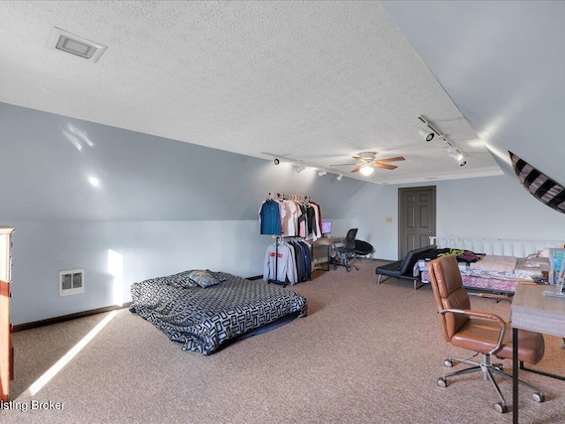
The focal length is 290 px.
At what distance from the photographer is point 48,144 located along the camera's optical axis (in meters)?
2.91

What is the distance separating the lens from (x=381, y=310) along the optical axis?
13.8ft

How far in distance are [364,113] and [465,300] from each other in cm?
197

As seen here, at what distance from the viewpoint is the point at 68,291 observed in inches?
142

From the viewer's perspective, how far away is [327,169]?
582 cm

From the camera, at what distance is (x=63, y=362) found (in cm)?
258

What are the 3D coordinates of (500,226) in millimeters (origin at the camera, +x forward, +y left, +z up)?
(6685, -4906, -335)

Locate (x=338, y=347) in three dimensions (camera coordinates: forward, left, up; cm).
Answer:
(302, -57, -141)

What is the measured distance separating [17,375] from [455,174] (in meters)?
8.04

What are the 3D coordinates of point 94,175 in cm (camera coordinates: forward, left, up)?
(342, 230, 45)

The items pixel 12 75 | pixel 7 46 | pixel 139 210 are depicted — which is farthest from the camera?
pixel 139 210

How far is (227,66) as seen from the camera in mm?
1957

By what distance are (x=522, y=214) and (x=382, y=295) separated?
13.2ft

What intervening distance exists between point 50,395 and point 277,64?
2.95m

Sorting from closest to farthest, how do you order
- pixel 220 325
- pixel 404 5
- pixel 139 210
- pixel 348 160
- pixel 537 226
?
pixel 404 5, pixel 220 325, pixel 139 210, pixel 348 160, pixel 537 226

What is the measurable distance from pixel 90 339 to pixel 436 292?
3520mm

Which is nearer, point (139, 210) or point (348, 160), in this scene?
point (139, 210)

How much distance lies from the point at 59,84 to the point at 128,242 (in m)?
2.51

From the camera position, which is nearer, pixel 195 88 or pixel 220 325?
pixel 195 88

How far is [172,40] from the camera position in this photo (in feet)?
5.43

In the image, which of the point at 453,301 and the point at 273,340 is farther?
the point at 273,340

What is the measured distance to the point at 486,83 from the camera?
1.52 m

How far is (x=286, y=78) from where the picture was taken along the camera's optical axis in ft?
7.06
